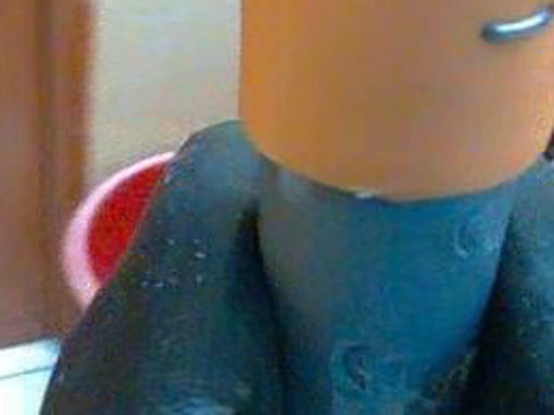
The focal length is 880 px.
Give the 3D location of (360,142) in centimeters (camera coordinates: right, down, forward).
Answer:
(0.6, -0.4, 5.9)

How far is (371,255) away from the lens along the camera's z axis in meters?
0.064

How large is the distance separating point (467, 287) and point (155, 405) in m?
0.025

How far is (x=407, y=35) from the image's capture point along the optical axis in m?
0.057

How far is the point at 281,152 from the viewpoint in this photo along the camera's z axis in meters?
0.063

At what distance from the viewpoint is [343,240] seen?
6.3 centimetres

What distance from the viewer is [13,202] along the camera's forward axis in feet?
2.755

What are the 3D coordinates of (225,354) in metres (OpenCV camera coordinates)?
(-0.004, 0.010, 0.064)

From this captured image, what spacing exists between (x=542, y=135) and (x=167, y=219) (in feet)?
0.100

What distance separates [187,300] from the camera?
0.215ft

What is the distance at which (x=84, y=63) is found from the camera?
0.761 metres

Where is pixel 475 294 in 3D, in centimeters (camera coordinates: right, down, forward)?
(1.6, 0.7, 6.9)

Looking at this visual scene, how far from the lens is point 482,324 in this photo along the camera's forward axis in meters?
0.073

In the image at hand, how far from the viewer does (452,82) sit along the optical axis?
58mm

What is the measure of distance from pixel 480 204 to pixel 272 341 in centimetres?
2.0

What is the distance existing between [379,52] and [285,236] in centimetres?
1.7

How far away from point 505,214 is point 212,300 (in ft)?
0.077
